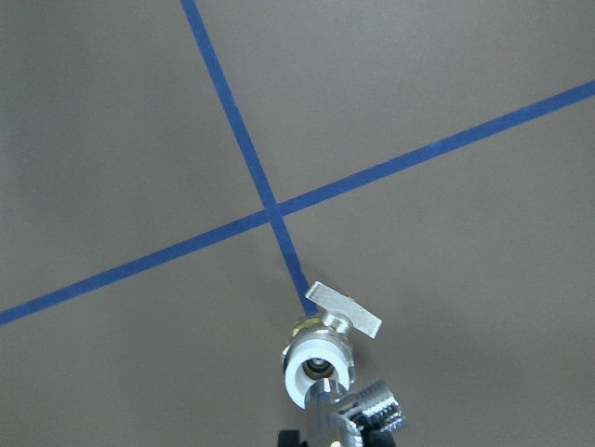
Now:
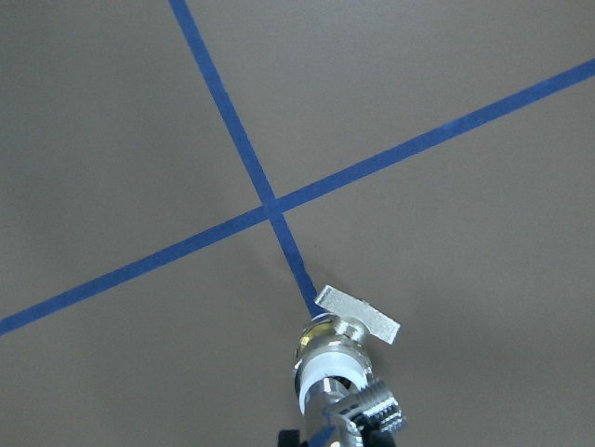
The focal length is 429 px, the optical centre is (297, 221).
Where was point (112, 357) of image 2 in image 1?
[122, 341]
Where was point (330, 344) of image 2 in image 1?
[317, 332]
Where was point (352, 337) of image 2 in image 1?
[338, 329]
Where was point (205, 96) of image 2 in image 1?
[219, 110]
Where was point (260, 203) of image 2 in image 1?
[263, 207]
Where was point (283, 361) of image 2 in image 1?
[277, 353]
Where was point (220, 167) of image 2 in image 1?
[229, 173]
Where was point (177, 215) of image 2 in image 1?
[188, 215]
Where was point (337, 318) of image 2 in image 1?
[325, 311]
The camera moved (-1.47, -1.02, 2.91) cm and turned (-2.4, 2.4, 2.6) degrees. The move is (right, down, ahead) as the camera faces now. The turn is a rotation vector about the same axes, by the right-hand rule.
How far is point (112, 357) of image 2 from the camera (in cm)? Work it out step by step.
Same point in image 1: (122, 341)
Lens distortion: small
With the camera's turn undone = (122, 341) rotated by (2.4, -2.4, -2.6) degrees = (108, 332)
Parallax in y = 332 - 357 = -25 px
Pixels from centre = 332 - 221 = 111 px
Depth = (focal length × move down - pixels from centre × move ahead) / parallax = (429 × (-1.02) - 111 × 2.91) / (-25) = (-437.58 - 323.01) / (-25) = -760.59 / (-25) = 30.4 cm
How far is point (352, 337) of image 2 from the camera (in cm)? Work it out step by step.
Same point in image 1: (338, 329)
Lens distortion: small
With the camera's turn undone = (338, 329) rotated by (2.4, -2.4, -2.6) degrees = (324, 308)
Parallax in y = 308 - 337 = -29 px
Pixels from centre = 308 - 221 = 87 px
Depth = (focal length × move down - pixels from centre × move ahead) / parallax = (429 × (-1.02) - 87 × 2.91) / (-29) = (-437.58 - 253.17) / (-29) = -690.75 / (-29) = 23.8 cm
